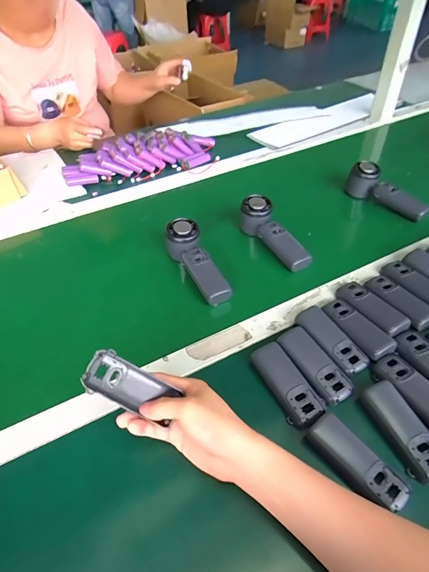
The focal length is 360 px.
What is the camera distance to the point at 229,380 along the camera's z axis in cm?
47.8

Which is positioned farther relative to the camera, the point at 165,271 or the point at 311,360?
the point at 165,271

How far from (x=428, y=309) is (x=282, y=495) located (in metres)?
0.328

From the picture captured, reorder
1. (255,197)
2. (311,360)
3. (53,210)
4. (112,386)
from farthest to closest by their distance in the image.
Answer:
(53,210)
(255,197)
(311,360)
(112,386)

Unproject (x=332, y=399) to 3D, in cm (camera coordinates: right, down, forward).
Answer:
(13.7, 13.2, 41.9)

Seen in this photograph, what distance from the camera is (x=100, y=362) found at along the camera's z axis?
39.0 cm

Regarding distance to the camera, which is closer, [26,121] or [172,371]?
[172,371]

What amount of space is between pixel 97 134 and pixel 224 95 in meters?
0.581

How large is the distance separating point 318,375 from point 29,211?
62.3cm

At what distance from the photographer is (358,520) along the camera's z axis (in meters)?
0.296

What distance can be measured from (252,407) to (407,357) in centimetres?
20.4

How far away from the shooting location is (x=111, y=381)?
1.277 ft

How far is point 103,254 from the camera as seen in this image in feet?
2.928

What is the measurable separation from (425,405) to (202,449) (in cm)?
25.7

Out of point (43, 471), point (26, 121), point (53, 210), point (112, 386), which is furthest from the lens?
point (26, 121)

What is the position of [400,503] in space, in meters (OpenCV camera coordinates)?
(0.177, 0.207, 0.343)

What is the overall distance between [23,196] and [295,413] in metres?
0.691

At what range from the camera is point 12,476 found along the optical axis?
0.777 meters

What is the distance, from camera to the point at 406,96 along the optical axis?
1.262 m

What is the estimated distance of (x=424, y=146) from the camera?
2.751 ft

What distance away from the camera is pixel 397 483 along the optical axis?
0.351 metres

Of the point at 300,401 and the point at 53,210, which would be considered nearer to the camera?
the point at 300,401

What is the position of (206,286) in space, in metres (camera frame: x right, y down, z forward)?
(-0.012, 0.001, 0.543)
